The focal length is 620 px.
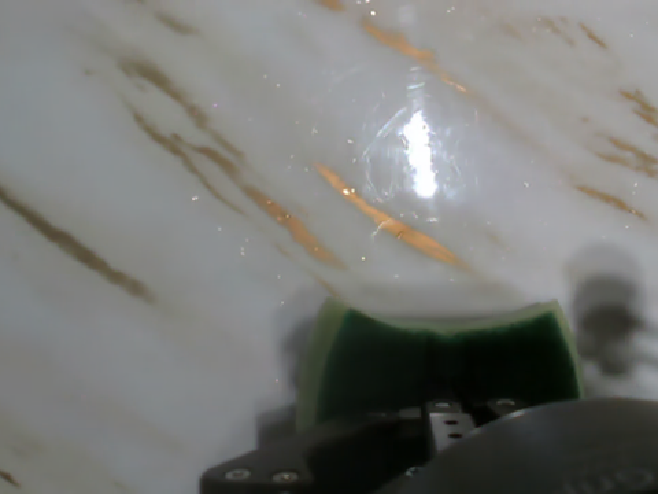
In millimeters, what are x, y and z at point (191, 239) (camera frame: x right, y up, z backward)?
(-55, 3, -252)

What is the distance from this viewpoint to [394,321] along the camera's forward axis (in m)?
0.244

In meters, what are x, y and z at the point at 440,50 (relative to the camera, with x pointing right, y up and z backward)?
(0.044, 0.078, -0.245)

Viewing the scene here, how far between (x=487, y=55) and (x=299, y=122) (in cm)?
7.9

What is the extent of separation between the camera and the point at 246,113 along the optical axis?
0.250m

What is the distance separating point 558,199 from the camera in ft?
0.796

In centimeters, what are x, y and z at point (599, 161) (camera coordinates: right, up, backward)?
(10.6, 3.4, -24.1)

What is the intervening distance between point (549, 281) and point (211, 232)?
13.6 cm

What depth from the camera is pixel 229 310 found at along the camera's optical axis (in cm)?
25.1

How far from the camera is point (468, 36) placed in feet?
0.800

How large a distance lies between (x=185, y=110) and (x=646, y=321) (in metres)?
0.201

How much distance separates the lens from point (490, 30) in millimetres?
243

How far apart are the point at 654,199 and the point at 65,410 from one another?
0.819ft

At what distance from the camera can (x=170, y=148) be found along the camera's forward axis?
25.2cm

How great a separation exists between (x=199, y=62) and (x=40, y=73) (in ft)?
0.212

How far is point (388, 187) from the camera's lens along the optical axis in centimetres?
24.7

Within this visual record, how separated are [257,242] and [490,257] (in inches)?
3.68

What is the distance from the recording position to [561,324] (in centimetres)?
23.7
